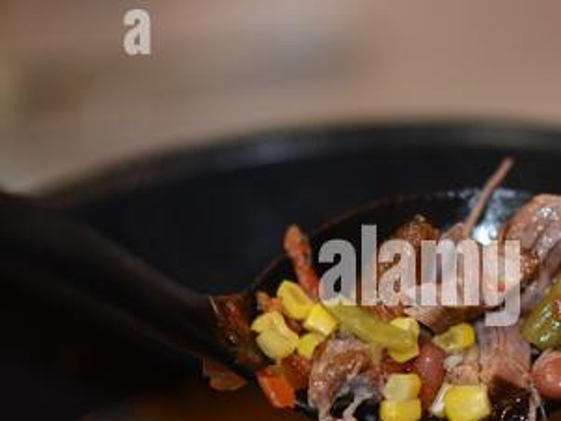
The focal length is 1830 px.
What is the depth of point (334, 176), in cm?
51.3
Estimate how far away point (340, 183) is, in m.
0.514
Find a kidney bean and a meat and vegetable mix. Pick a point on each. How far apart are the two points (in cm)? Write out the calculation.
Kidney bean: pixel (429, 371), depth ≈ 39.7 cm
Meat and vegetable mix: pixel (461, 336), depth ≈ 40.8 cm
Difference in the image plane ≈ 1.0 cm
Depth difference = 40.8 − 39.7 = 1.1 cm
Straight-line distance = √(difference in the image plane² + depth difference²) = √(1.0² + 1.1²) = 1.5 cm
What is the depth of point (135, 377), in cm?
54.7
